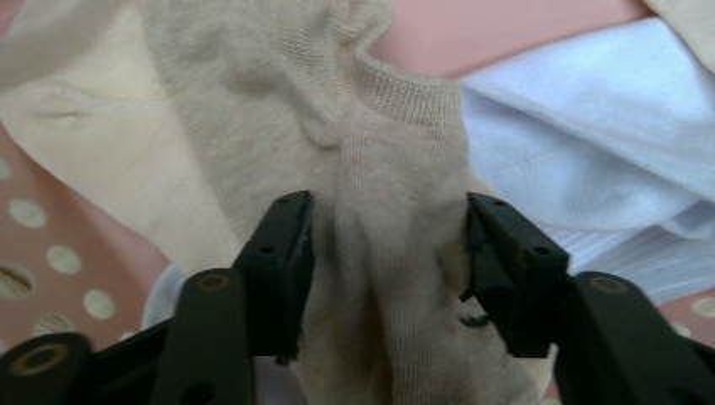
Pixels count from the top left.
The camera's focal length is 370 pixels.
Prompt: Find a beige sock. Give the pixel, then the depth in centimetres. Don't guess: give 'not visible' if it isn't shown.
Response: (371, 210), 8.2 centimetres

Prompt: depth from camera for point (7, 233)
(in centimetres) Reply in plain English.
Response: Around 8.8 centimetres.

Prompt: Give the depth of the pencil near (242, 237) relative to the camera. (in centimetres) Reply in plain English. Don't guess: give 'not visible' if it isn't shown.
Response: not visible

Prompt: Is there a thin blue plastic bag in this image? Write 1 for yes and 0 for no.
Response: 0

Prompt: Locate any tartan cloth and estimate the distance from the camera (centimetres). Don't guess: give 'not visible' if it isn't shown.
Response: not visible

